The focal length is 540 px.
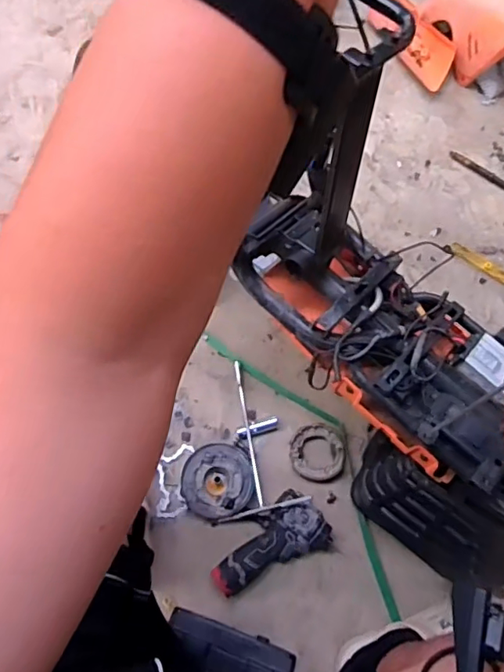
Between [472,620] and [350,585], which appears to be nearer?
[472,620]

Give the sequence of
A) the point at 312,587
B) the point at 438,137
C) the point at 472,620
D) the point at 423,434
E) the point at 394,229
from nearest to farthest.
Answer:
the point at 472,620 < the point at 423,434 < the point at 312,587 < the point at 394,229 < the point at 438,137

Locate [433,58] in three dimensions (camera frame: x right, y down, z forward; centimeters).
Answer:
(49.3, -75.4, 146.3)

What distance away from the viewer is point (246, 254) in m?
0.841

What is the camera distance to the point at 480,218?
4.263 ft

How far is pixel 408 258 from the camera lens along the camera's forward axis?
48.16 inches

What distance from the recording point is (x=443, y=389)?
2.657 feet

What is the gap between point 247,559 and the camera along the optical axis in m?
0.908

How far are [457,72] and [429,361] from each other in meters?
1.020

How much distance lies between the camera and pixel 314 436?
1.036 metres

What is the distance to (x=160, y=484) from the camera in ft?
3.225

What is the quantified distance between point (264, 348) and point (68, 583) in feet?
3.108

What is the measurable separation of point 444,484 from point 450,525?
0.212ft

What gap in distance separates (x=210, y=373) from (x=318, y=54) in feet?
3.007

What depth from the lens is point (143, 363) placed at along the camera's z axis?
0.632 ft

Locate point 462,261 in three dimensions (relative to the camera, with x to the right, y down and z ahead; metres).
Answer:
(0.480, -0.169, 1.229)

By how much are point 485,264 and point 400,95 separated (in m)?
0.557

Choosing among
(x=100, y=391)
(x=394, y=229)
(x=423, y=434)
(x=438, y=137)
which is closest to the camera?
(x=100, y=391)

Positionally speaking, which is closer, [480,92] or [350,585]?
[350,585]

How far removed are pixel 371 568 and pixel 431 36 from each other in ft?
4.477

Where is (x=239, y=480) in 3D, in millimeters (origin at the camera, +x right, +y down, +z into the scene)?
(-22, 263, 979)

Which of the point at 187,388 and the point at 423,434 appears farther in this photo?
the point at 187,388

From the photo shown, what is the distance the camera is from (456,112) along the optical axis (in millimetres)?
1436
